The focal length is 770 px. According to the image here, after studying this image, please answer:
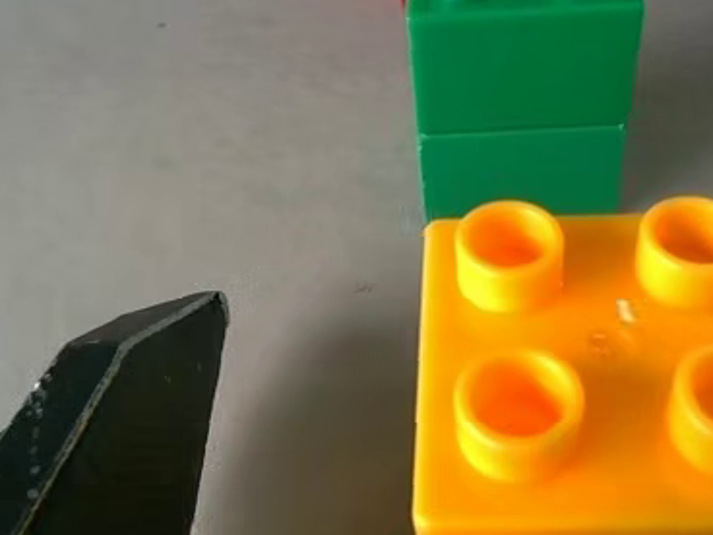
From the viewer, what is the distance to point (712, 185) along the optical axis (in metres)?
0.124

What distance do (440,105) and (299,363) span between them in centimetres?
4.2

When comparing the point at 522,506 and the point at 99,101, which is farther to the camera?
the point at 99,101

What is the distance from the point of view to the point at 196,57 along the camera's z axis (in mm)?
170

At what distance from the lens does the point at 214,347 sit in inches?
3.62

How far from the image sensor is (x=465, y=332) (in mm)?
74

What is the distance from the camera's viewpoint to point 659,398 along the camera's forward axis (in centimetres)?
6.5

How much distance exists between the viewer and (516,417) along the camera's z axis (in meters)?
0.065

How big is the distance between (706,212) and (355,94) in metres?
0.091

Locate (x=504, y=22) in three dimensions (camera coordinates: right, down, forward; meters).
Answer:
(0.020, -0.033, 0.100)

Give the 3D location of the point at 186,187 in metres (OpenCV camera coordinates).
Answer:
(-0.030, -0.014, 0.141)

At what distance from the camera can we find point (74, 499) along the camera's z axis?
2.52 inches

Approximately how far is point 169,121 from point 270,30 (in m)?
0.035

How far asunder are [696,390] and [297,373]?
6.1cm

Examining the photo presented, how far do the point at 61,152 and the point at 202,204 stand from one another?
0.036 meters

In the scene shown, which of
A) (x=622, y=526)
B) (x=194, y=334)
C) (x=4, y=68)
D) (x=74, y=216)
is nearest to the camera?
(x=622, y=526)

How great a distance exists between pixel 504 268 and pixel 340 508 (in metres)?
0.040

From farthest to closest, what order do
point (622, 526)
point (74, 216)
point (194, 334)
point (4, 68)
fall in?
point (4, 68), point (74, 216), point (194, 334), point (622, 526)

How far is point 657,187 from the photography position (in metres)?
0.126

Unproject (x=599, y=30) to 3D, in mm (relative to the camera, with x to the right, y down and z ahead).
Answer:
(32, -32, 100)

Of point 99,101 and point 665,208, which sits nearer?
point 665,208

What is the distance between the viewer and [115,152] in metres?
0.151
